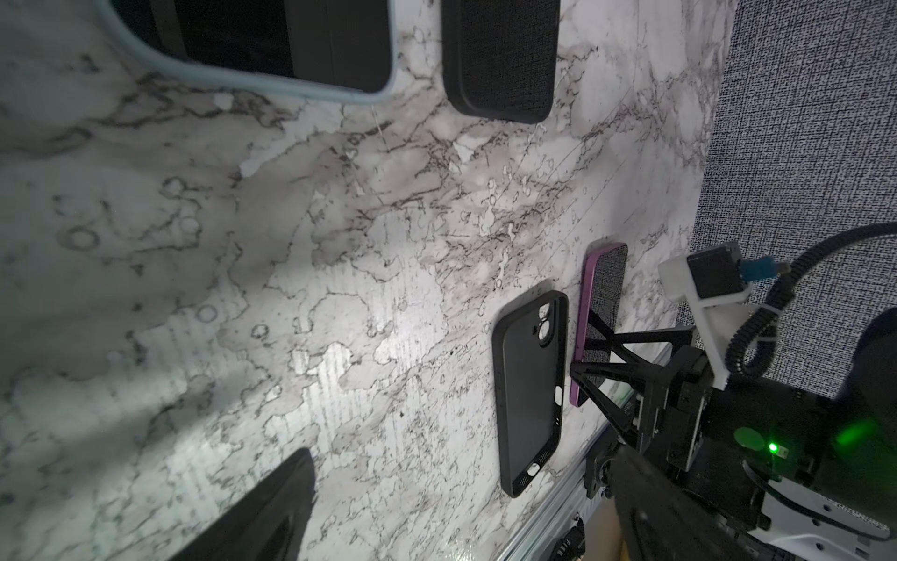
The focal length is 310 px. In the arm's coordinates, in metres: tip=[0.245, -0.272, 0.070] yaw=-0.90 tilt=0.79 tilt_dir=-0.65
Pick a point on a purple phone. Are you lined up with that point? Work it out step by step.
Purple phone: at (605, 262)
Going straight down, the gripper lands at: (355, 379)
Offset right in the picture ≈ 0.232 m
Offset up in the picture ≈ 0.015 m
Picture right, in the arm's axes = (cos(yaw), sin(yaw)) = (cos(-0.90), sin(-0.90)) = (0.622, -0.783)
Picture up, in the arm's axes = (-sin(yaw), cos(yaw)) = (0.783, 0.622)
Move = offset right × picture right + offset up × picture up = 0.232 × (0.622, -0.783) + 0.015 × (0.783, 0.622) = (0.156, -0.172) m
Goal = tip + move = (0.245, -0.272) + (0.156, -0.172) = (0.401, -0.444) m
Distance to move = √(0.156² + (-0.172)²) = 0.232 m
Lined up (within 0.02 m)? 0.232 ≥ 0.02, so no
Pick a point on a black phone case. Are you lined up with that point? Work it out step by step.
Black phone case: at (528, 359)
Going straight down, the gripper lands at: (355, 379)
Offset right in the picture ≈ 0.127 m
Offset up in the picture ≈ -0.037 m, after correcting for the viewing angle (in raw pixels, the point is above the landing spot)
Picture right, in the arm's axes = (cos(yaw), sin(yaw)) = (cos(-0.90), sin(-0.90)) = (0.622, -0.783)
Picture up, in the arm's axes = (-sin(yaw), cos(yaw)) = (0.783, 0.622)
Move = offset right × picture right + offset up × picture up = 0.127 × (0.622, -0.783) + (-0.037) × (0.783, 0.622) = (0.050, -0.122) m
Goal = tip + move = (0.245, -0.272) + (0.050, -0.122) = (0.295, -0.394) m
Distance to move = √(0.050² + (-0.122)²) = 0.132 m
Lined up (within 0.02 m)? 0.132 ≥ 0.02, so no
